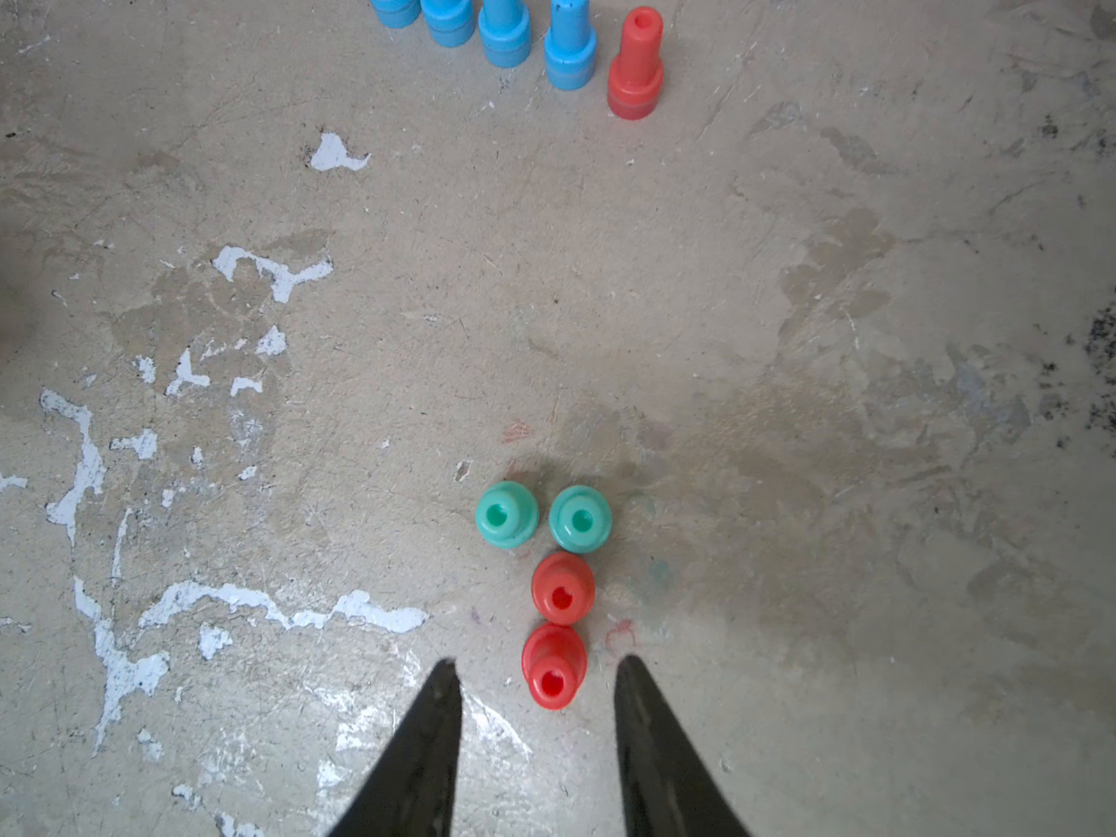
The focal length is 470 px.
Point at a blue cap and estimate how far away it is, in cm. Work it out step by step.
Location: (571, 39)
Edge pixels: (545, 44), (596, 44)
Size in the image = 596 - 545 = 51 px
Real size: about 2.5 cm
Depth = focal length * real size / size in the image = 470 * 2.5 / 51 = 23.0 cm
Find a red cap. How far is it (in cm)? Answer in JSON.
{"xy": [637, 68], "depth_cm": 21.6}
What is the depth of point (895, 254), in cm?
21.9
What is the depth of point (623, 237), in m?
0.228
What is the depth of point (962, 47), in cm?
23.6
